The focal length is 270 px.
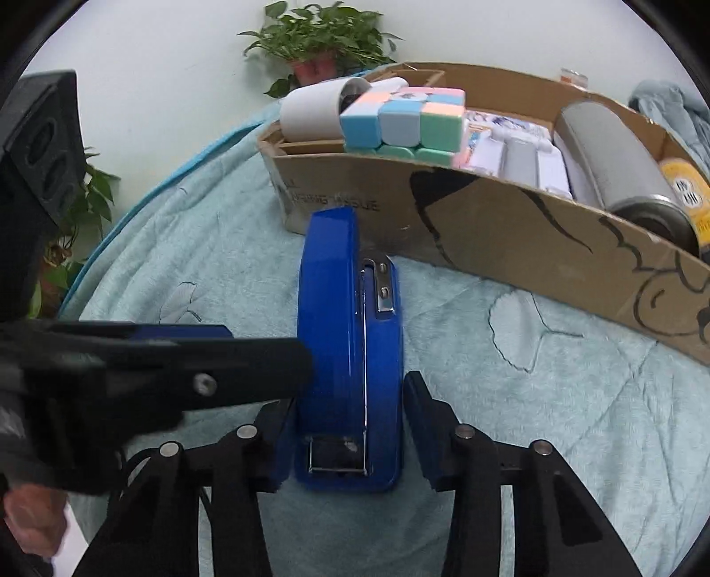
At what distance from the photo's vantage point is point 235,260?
0.170m

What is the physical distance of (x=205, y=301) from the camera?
15.8cm

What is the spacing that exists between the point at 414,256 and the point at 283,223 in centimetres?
9.3

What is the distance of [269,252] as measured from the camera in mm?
166

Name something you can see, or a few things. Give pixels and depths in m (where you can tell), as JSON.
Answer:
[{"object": "potted plant", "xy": [320, 40]}, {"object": "pastel puzzle cube", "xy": [401, 121]}, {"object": "pale green quilt", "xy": [554, 421], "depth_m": 0.079}, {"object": "cardboard box", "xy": [510, 231]}, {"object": "grey metal cylinder", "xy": [621, 164]}, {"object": "yellow-labelled can", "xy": [687, 195]}]

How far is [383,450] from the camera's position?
95 millimetres

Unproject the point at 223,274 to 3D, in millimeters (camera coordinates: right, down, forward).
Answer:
(-87, -24, 166)

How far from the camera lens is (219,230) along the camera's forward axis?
0.198m

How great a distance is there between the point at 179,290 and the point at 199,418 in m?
0.101

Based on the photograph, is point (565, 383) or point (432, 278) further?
point (432, 278)

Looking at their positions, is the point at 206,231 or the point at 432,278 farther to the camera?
the point at 206,231

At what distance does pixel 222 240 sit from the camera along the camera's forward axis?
0.615 feet

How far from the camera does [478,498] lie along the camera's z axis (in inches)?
2.03

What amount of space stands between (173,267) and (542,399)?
0.256 meters

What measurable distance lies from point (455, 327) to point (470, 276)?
0.030 metres

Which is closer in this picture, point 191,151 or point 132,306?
point 132,306

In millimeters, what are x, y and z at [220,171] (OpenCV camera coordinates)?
(-165, -169, 276)

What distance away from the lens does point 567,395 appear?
8.3 cm
